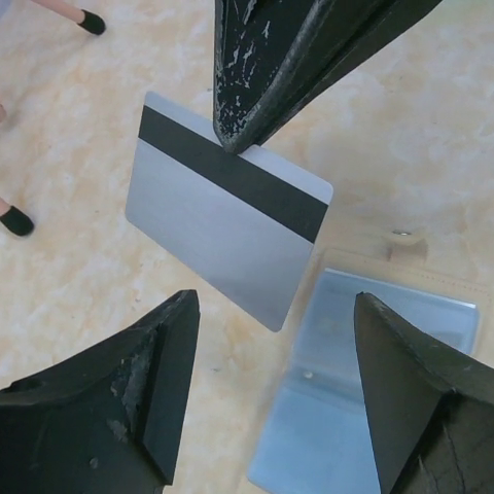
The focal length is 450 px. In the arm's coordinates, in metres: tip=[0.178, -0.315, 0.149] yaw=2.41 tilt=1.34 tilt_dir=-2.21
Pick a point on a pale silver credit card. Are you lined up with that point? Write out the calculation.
Pale silver credit card: pixel (231, 208)
Going straight down, the gripper lands at: (272, 304)
Offset right in the image ≈ -0.006 m
Offset up in the image ≈ 0.027 m
Image right, in the arm's axes = (cos(yaw), sin(yaw)) = (cos(2.41), sin(2.41)) = (-0.744, 0.668)
Image up, in the arm's axes = (-sin(yaw), cos(yaw)) = (-0.668, -0.744)
Move = offset right · image right + offset up · image up = -0.006 · (-0.744, 0.668) + 0.027 · (-0.668, -0.744) = (-0.014, -0.024) m
Goal = tip + move = (0.178, -0.315) + (-0.014, -0.024) = (0.164, -0.339) m
Length of the move = √((-0.014)² + (-0.024)²) = 0.028 m
Lined up (within 0.02 m)? 0.028 ≥ 0.02, so no
